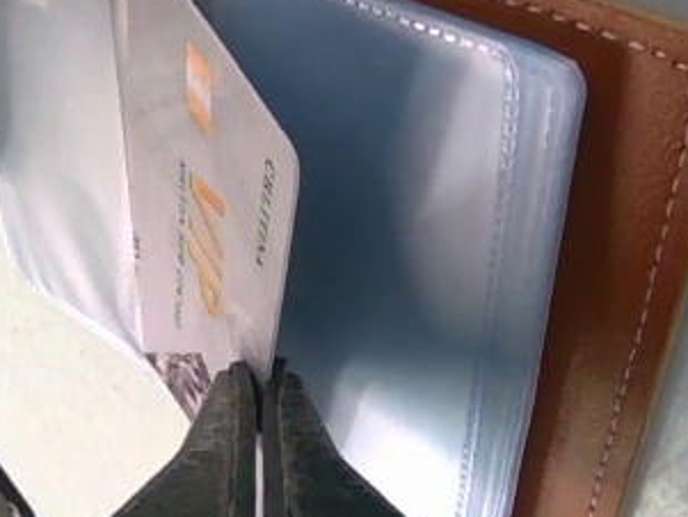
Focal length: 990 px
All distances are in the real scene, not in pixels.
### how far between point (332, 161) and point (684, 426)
roughly 56 mm

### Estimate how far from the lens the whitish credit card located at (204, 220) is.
roughly 145 mm

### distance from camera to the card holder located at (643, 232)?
roughly 112 mm

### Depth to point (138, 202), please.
roughly 163 mm

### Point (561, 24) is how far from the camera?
roughly 108 mm

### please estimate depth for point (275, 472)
roughly 102 mm

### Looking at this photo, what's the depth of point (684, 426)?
roughly 123 mm

